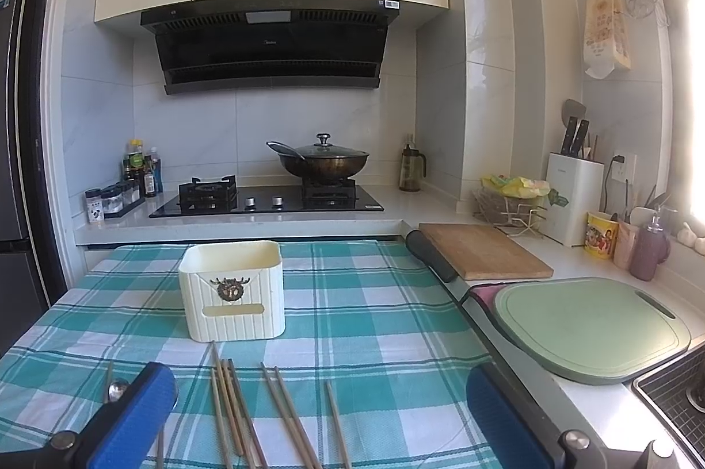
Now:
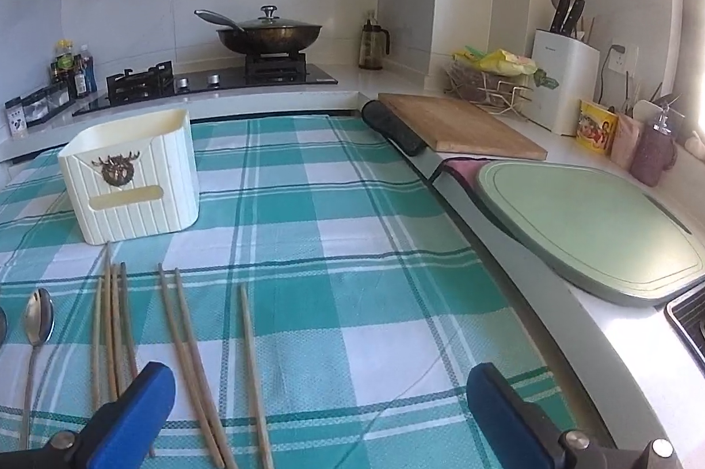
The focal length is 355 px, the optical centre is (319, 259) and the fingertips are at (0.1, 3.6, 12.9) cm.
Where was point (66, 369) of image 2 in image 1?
[195, 431]
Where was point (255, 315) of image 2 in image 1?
[339, 401]
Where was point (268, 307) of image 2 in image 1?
[347, 396]
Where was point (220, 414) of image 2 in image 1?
[320, 462]
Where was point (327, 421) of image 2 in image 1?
[391, 465]
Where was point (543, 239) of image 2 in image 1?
[537, 346]
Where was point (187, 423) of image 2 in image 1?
[298, 467]
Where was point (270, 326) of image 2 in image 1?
[349, 409]
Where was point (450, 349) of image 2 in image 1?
[471, 422]
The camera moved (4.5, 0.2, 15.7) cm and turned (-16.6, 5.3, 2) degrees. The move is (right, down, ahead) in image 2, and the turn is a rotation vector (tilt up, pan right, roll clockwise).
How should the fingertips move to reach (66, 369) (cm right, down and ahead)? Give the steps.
In image 1: (195, 431)
Lens distortion: too large to triangulate
Depth by eye ~ 24.5 cm
Right of the camera ~ -22.5 cm
Down from the camera ~ 9.8 cm
From the fingertips = (right, down, depth) - fingertips = (-22.5, 9.8, 24.5) - (0.1, 3.6, 12.9) = (-22.6, 6.2, 11.6) cm
Is that point where the fingertips would close? no
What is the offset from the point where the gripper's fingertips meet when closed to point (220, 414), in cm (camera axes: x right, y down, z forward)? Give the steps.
In image 1: (320, 462)
Lens distortion: too large to triangulate
Depth by eye ~ 23.3 cm
Right of the camera ~ -7.2 cm
Down from the camera ~ 11.3 cm
From the fingertips = (right, down, depth) - fingertips = (-7.2, 11.3, 23.3) - (0.1, 3.6, 12.9) = (-7.3, 7.7, 10.4) cm
Is that point where the fingertips would close? no
